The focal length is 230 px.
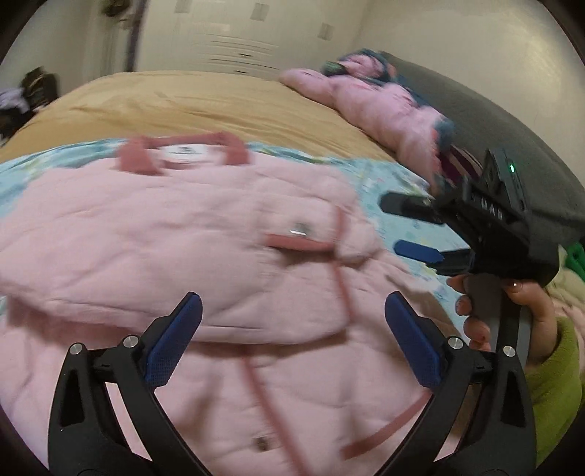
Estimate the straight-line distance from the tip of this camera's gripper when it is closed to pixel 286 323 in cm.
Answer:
6.5

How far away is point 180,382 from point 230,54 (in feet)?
8.62

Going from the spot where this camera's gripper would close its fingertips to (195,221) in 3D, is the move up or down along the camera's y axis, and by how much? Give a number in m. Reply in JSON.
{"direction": "up", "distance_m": 0.045}

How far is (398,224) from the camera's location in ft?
1.41

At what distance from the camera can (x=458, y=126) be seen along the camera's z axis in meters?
0.99

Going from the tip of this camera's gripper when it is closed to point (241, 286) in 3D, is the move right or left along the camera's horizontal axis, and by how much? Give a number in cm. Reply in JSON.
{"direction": "left", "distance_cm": 4.1}

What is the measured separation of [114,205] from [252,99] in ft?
2.71

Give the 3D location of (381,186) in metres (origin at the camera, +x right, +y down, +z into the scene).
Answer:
(0.227, -0.119, 0.535)

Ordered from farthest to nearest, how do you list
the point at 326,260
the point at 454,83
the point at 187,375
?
the point at 454,83
the point at 326,260
the point at 187,375

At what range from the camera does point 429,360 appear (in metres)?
0.06

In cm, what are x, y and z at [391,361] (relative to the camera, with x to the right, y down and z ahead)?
(9.7, 12.5, 18.0)

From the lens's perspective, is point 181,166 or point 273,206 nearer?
point 273,206

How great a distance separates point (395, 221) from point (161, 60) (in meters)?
2.57

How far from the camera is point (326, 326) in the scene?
19.5cm

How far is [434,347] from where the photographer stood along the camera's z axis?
6.4 centimetres

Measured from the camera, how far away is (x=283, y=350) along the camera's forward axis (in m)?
0.17

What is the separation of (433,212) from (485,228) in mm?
50

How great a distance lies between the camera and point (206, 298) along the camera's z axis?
155mm

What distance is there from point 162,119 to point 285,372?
597 millimetres

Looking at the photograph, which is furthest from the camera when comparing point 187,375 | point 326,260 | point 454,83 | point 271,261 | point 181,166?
point 454,83

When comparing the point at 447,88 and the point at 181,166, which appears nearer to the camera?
the point at 181,166

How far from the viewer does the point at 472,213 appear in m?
0.12

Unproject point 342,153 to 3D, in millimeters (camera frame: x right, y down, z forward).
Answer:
(146, -233, 615)

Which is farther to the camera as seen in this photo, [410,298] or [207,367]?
[410,298]

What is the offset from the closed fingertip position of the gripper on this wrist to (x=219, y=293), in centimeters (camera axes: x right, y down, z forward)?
(-5.5, 1.1, 3.2)

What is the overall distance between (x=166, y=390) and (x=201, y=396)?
0.088 ft

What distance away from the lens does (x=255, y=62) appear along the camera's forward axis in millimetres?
1908
